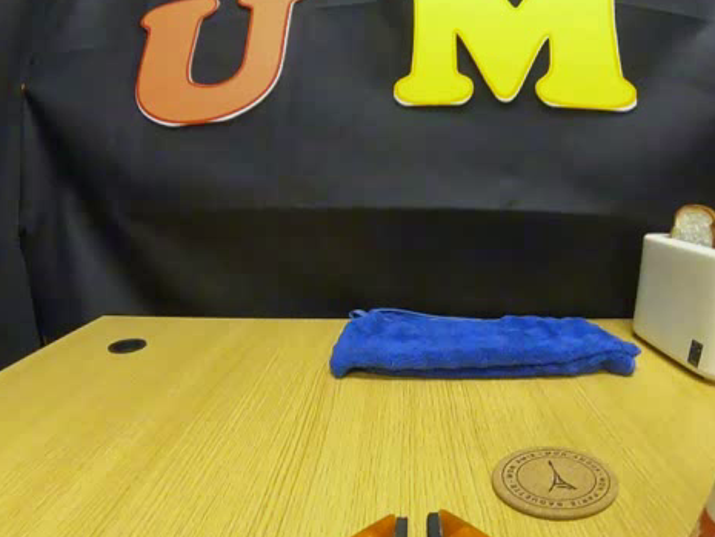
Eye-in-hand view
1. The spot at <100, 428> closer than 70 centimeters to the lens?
yes
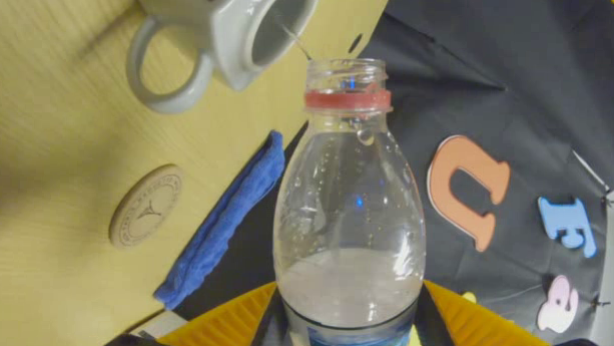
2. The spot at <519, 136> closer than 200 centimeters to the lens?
yes
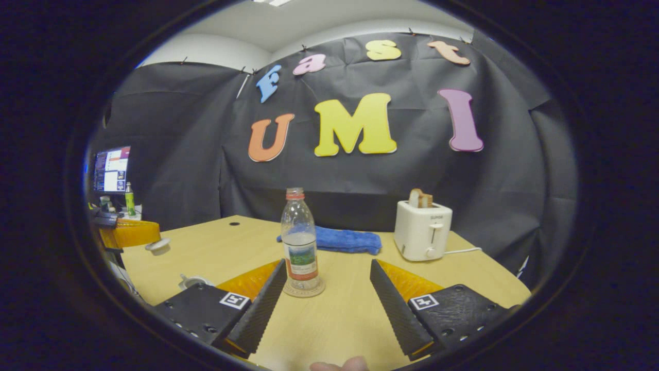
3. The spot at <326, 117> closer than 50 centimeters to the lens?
no
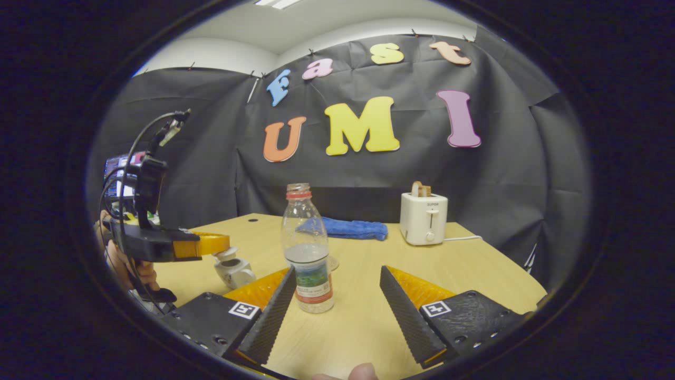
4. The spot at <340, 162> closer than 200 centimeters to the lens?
yes
